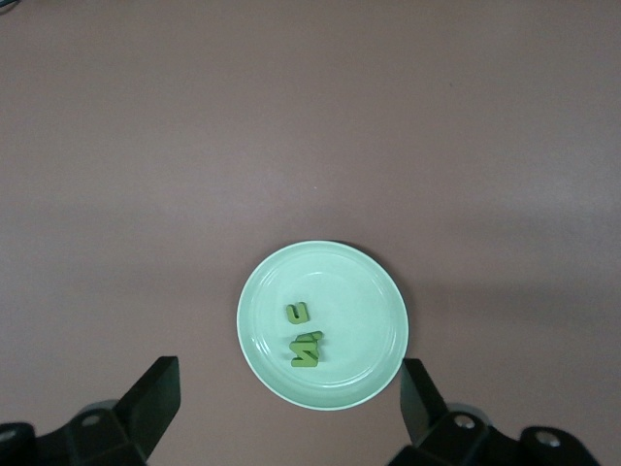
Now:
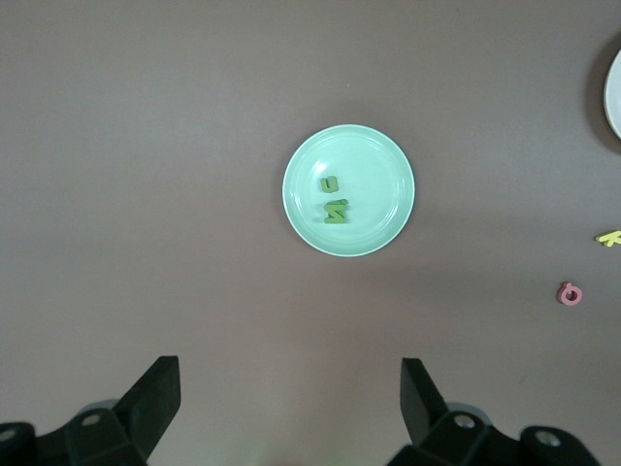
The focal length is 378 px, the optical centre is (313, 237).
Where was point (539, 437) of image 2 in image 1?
on the gripper
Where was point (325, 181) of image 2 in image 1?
[292, 308]
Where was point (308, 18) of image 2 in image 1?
[263, 111]
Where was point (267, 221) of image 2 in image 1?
[224, 356]
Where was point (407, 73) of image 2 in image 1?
[391, 169]
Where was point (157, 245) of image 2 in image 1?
[99, 380]
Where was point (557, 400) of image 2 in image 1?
out of view
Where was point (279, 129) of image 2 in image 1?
[235, 244]
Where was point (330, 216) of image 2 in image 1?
[298, 358]
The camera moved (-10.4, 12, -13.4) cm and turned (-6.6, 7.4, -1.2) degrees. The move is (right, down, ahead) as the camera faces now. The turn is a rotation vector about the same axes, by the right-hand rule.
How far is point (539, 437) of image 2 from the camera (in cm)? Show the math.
Match in image 1: it moves with the camera, so can't triangulate
Depth by eye ≈ 9.6 cm
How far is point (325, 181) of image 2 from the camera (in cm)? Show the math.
Match in image 1: (292, 308)
Lens distortion: small
Without the rotation = (292, 308) rotated by (6.6, -7.4, 1.2) degrees = (242, 263)
Disparity in x = 242 − 325 = -83 px
Pixels from centre = 242 − 313 = -71 px
Depth = (focal length × move right − pixels from centre × move ahead) / disparity = (378 × (-10.4) − (-71) × (-13.4)) / (-83) = (-3931.2 − 951.4) / (-83) = -4882.6 / (-83) = 58.8 cm
